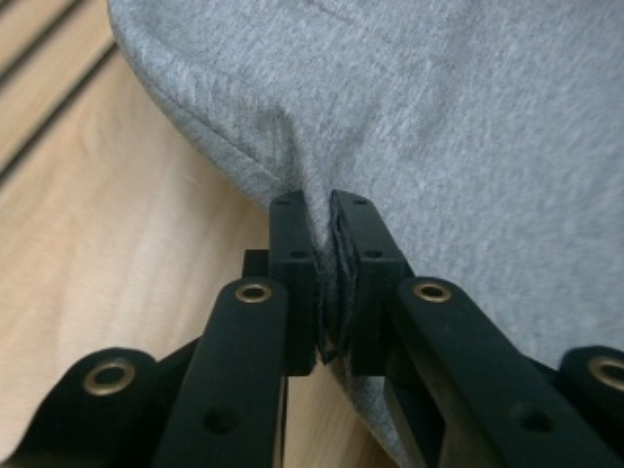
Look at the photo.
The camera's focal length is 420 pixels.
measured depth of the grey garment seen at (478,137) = 16.6 centimeters
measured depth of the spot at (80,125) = 16.7 centimeters
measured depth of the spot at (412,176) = 15.0 centimeters
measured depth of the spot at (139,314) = 13.8 centimeters
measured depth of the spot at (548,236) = 14.8 centimeters
